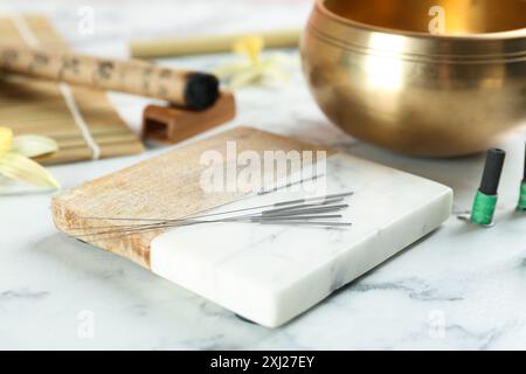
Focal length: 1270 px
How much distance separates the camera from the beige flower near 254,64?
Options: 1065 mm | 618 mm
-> 618 mm
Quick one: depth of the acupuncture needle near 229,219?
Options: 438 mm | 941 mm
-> 438 mm
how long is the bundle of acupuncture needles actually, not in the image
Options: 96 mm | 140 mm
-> 96 mm
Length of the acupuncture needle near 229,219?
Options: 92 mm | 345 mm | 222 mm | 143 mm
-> 92 mm
